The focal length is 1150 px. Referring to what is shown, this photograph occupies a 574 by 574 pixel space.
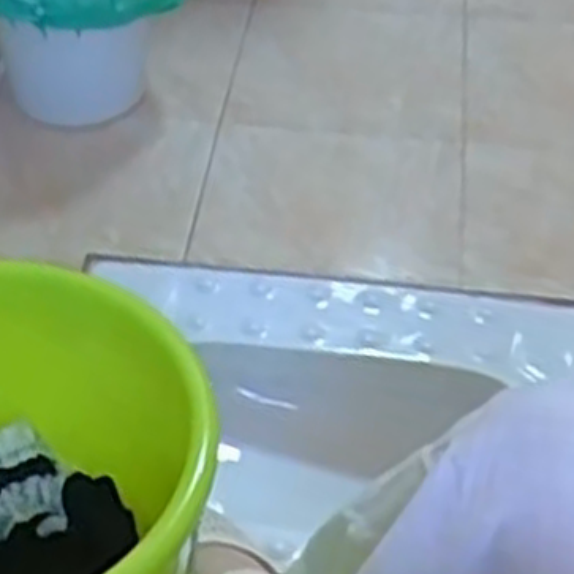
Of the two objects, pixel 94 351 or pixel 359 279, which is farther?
pixel 359 279

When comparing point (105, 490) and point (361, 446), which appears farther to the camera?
point (361, 446)

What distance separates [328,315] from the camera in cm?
120.4

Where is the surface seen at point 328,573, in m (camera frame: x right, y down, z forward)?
(0.024, 0.173, 0.708)

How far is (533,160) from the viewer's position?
4.623 feet

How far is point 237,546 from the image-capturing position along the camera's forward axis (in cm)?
93.0

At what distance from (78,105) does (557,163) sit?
589 millimetres

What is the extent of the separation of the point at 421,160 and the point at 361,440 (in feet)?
1.172

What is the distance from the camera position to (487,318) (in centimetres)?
121.2

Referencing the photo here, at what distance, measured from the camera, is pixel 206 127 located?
137.5 cm

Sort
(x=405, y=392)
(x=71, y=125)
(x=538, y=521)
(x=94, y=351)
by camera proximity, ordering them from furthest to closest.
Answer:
(x=71, y=125), (x=405, y=392), (x=94, y=351), (x=538, y=521)

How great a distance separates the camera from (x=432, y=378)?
1.177 meters

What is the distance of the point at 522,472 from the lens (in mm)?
504

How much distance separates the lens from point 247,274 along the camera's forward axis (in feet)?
4.077

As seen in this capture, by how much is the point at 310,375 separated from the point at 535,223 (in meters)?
0.330

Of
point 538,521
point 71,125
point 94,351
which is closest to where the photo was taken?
point 538,521

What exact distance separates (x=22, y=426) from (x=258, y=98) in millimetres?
674

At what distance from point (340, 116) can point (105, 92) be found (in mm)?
295

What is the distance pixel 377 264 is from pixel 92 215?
1.036ft

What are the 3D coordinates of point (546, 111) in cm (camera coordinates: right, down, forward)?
(31.8, -21.7, 144.6)

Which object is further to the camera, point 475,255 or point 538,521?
point 475,255

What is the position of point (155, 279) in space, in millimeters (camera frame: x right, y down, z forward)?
(-142, -8, 1231)

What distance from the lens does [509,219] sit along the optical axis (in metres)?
1.319
